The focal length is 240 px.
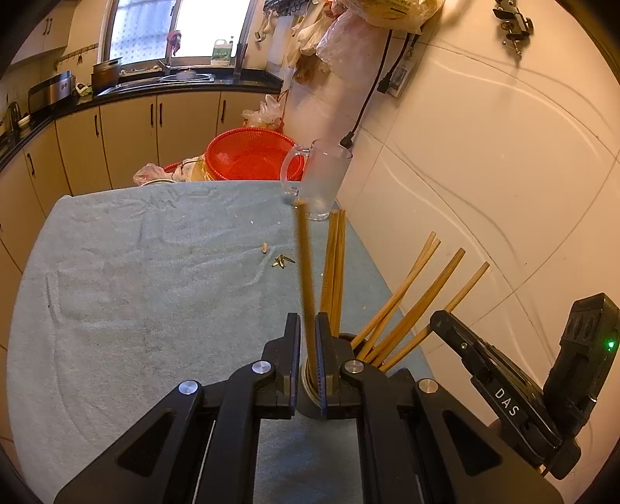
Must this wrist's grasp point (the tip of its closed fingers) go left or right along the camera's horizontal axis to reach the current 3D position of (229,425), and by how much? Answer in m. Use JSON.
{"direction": "left", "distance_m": 0.021}

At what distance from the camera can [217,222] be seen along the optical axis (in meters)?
0.408

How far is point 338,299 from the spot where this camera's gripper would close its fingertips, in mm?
67

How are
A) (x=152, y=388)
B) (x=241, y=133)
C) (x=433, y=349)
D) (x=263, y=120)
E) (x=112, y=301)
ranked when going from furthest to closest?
(x=263, y=120)
(x=241, y=133)
(x=433, y=349)
(x=112, y=301)
(x=152, y=388)

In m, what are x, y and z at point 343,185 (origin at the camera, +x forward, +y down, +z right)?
(0.714, -0.229, 0.112)

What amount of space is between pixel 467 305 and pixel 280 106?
1.228 meters

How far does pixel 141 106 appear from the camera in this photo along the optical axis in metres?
0.850

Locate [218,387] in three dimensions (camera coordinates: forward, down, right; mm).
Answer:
(69, 44, -31)

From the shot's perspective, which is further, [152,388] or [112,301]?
[112,301]

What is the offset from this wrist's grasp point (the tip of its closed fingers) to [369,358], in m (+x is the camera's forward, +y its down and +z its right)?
(0.078, 0.061, 0.059)

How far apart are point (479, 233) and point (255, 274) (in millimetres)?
390

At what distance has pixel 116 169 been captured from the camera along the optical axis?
1047 mm

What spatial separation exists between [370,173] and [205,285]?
493 mm

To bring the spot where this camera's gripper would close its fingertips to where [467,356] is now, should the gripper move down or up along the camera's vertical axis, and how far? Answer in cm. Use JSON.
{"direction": "down", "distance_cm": 3.3}

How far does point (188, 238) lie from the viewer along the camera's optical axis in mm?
366

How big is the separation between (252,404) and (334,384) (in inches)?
1.07

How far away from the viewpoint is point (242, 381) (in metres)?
0.069

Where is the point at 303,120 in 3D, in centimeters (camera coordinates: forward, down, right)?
(89.9, -58.9, -1.4)

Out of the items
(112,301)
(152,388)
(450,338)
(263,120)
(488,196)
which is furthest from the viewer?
(263,120)

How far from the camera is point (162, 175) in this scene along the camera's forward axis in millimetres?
702

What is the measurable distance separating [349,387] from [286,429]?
8.83 inches

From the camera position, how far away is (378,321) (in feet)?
0.692

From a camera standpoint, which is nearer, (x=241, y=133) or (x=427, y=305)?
(x=427, y=305)

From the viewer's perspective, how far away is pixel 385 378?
0.227 feet

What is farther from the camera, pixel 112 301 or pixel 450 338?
pixel 112 301

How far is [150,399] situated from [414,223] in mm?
559

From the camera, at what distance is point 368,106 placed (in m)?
0.543
